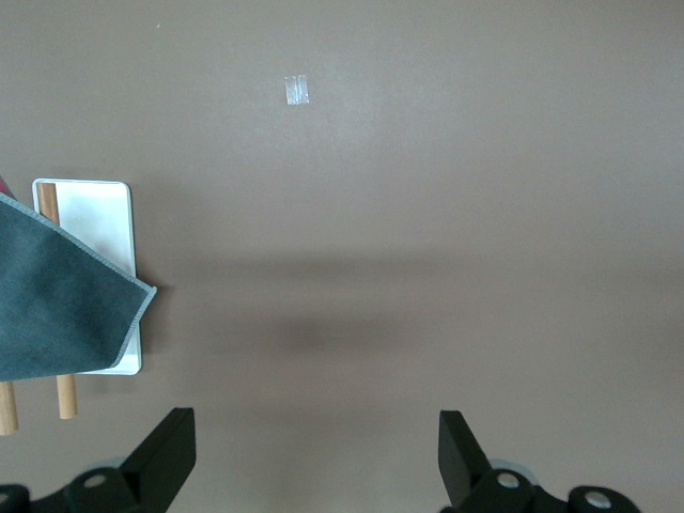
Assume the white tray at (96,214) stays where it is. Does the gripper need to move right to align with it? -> Nope.
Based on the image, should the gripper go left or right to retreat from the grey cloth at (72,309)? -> Right.
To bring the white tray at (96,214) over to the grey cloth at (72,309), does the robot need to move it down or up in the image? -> Down.
